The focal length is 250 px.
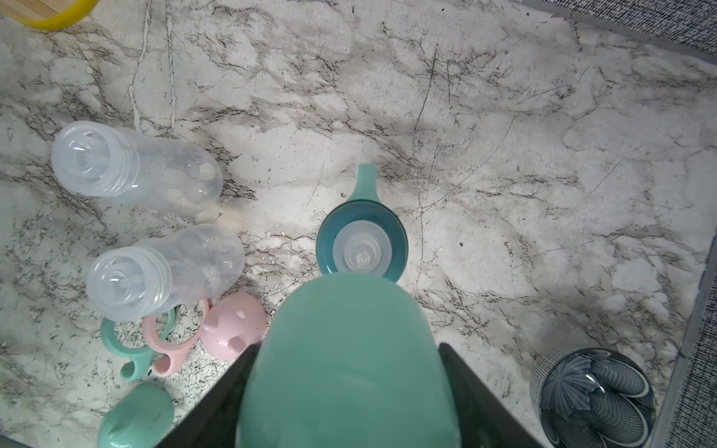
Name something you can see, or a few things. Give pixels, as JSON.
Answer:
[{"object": "mint dome cap", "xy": [349, 368]}]

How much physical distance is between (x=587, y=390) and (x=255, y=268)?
41.4 cm

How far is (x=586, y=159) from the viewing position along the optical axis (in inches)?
12.26

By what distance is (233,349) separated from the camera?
272mm

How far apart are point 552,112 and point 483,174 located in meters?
0.112

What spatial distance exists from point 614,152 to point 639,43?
129 mm

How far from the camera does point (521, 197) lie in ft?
1.028

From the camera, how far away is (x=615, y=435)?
0.912 ft

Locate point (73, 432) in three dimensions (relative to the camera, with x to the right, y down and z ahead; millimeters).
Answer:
(-358, 262, 326)

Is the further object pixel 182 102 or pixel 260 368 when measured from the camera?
pixel 182 102

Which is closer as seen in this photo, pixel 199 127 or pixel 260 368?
pixel 260 368

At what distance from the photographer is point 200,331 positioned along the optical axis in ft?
0.996

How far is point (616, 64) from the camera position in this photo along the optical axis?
310mm

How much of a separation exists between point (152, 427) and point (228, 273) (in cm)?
19.8

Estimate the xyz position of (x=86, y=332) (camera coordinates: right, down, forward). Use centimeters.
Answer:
(-34.3, 14.1, 32.7)

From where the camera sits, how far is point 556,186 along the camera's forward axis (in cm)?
31.2

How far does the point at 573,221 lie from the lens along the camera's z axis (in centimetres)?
31.2

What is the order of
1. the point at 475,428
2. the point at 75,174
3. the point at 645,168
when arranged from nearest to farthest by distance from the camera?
1. the point at 475,428
2. the point at 75,174
3. the point at 645,168
